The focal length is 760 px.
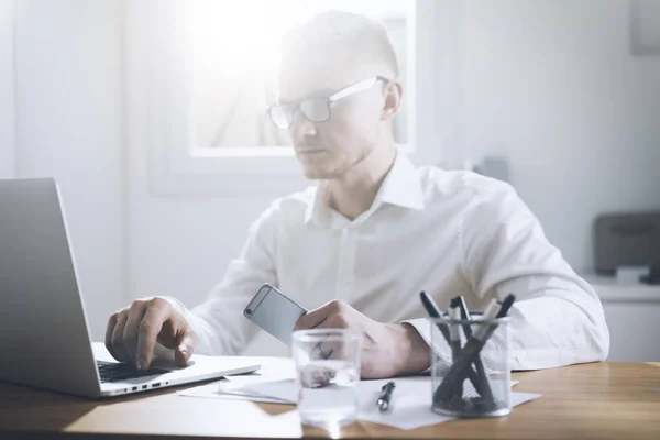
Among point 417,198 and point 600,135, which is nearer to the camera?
point 417,198

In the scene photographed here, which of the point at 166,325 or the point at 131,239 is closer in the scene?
the point at 166,325

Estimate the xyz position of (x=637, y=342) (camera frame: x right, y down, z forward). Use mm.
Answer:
(828, 330, 2049)

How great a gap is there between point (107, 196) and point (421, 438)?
6.15 ft

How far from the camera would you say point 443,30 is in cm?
233

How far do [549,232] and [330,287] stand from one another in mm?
933

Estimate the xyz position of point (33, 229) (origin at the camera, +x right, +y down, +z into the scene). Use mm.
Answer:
(-333, 11, 854)

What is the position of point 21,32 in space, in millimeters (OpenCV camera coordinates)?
(-952, -579, 2346)

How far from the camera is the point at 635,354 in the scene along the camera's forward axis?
2.05 metres

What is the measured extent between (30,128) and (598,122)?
1.75 m

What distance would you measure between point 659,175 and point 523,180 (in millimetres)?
409

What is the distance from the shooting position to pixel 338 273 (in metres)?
1.68

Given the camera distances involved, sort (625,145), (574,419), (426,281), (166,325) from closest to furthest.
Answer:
(574,419), (166,325), (426,281), (625,145)

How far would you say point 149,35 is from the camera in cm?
238

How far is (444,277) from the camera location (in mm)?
1617

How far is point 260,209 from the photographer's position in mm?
2369

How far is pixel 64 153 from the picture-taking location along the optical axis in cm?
239

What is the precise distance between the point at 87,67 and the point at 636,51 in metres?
1.69

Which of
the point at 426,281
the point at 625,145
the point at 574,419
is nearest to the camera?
the point at 574,419

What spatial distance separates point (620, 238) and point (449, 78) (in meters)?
0.70

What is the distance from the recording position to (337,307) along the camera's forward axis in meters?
1.05

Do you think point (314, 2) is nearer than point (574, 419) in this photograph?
No

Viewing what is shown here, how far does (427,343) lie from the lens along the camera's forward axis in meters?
1.10
